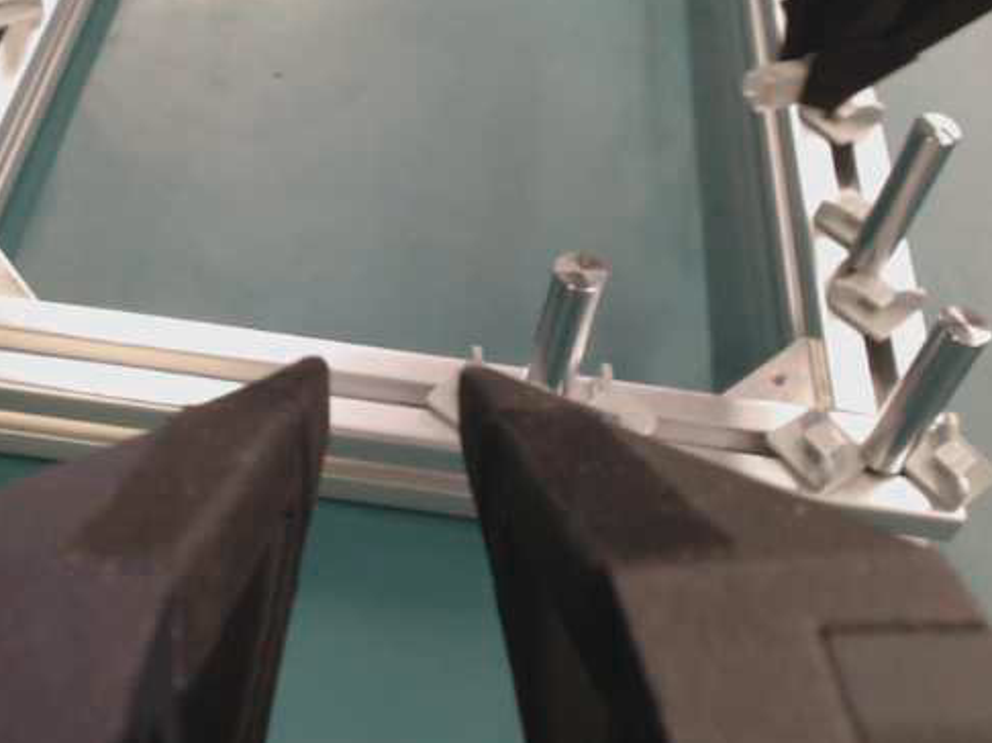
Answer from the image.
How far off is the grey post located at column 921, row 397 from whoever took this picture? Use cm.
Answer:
29.9
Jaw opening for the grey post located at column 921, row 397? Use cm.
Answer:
1.1
